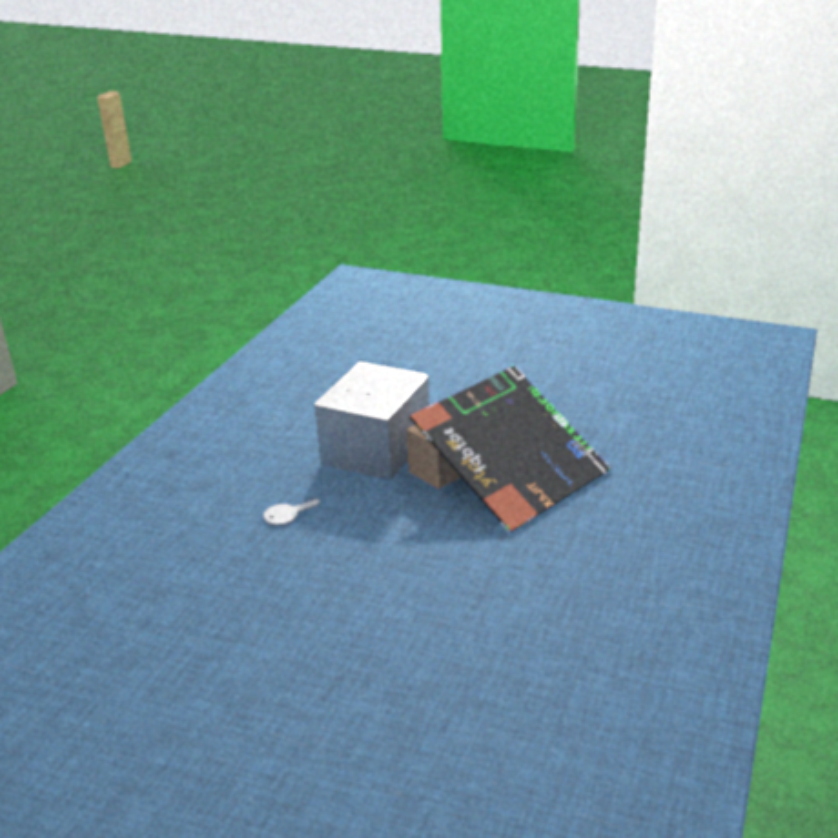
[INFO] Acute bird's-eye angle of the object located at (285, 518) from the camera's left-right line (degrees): 50
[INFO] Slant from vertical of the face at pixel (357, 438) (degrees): 0
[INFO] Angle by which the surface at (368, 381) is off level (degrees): 0
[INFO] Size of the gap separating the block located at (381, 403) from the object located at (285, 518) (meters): 0.051
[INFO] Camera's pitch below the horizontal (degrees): 30
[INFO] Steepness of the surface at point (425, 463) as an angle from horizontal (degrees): 90
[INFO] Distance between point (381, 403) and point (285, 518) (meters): 0.124
